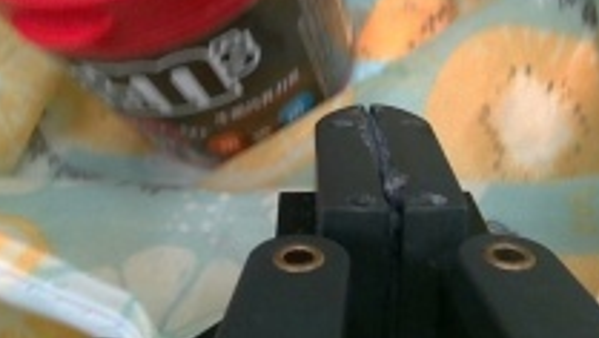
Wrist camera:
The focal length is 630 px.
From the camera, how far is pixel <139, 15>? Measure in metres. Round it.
0.09 m.
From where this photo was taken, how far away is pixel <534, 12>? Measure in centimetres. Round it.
13 cm.
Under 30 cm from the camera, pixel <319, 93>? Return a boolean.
True
